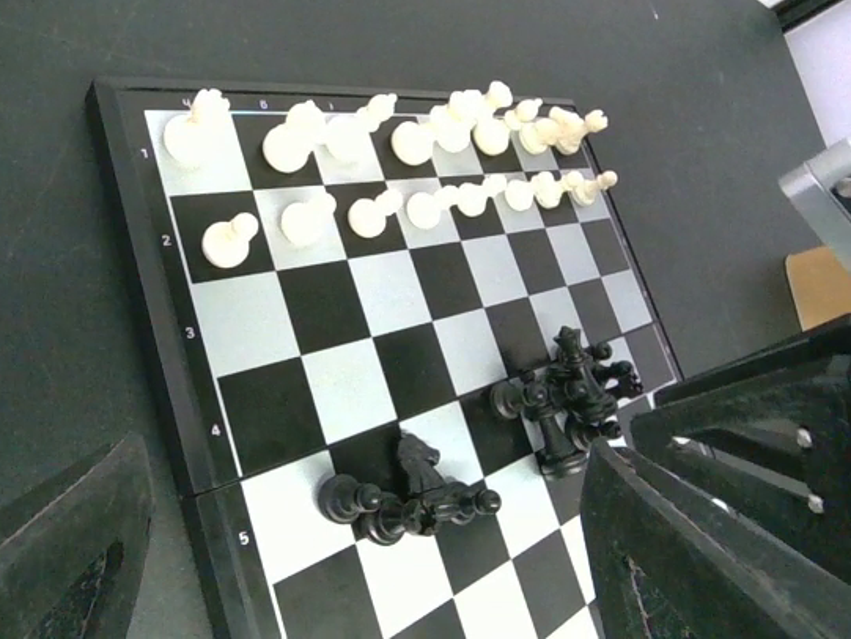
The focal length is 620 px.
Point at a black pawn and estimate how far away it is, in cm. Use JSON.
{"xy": [343, 498], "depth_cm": 19.8}
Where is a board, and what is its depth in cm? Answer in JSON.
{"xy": [298, 359], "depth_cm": 21.4}
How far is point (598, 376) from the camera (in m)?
0.28
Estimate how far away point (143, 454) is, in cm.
9.5
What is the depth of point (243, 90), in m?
0.24
